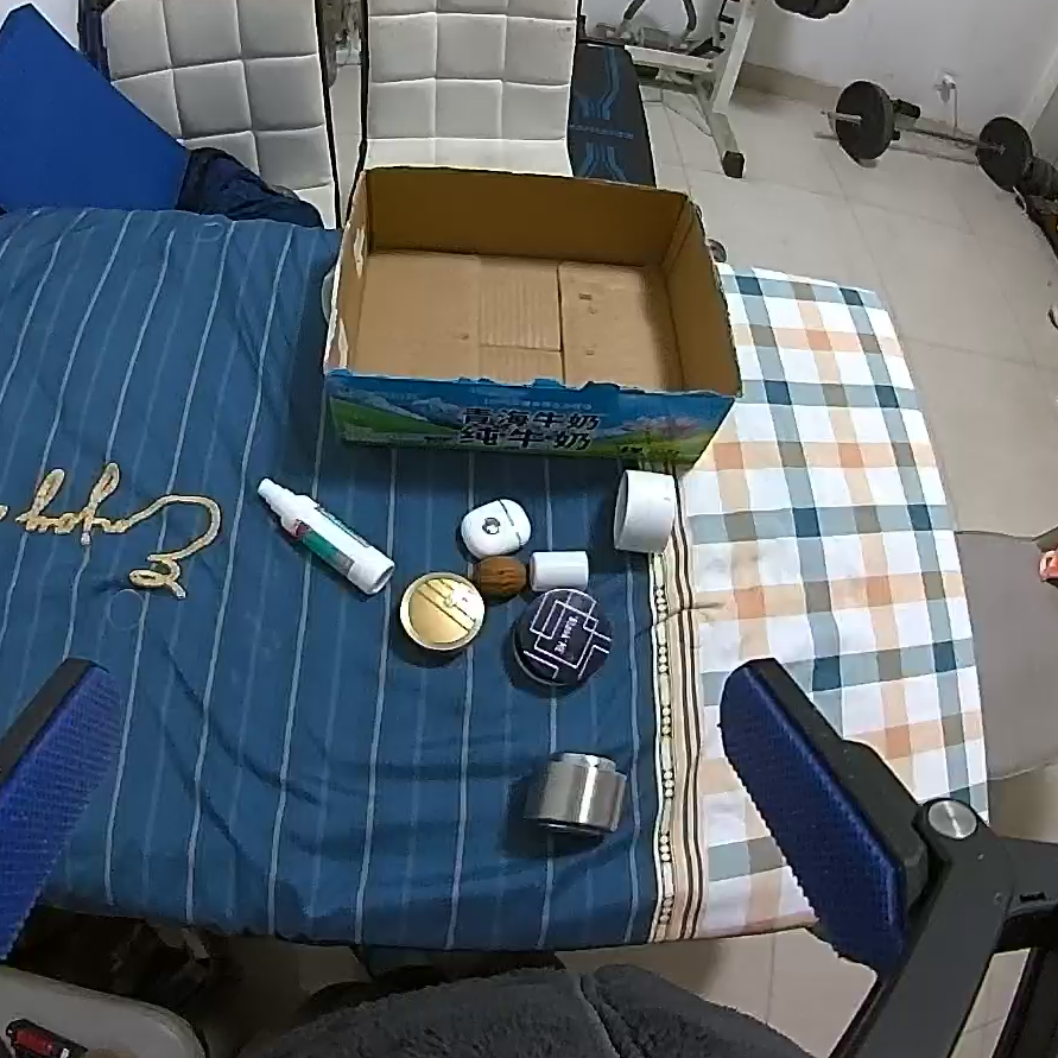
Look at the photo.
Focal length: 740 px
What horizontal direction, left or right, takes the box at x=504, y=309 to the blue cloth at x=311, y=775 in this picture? left
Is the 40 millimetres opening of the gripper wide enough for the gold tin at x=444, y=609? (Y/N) N
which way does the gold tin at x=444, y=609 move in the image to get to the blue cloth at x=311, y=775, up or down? down
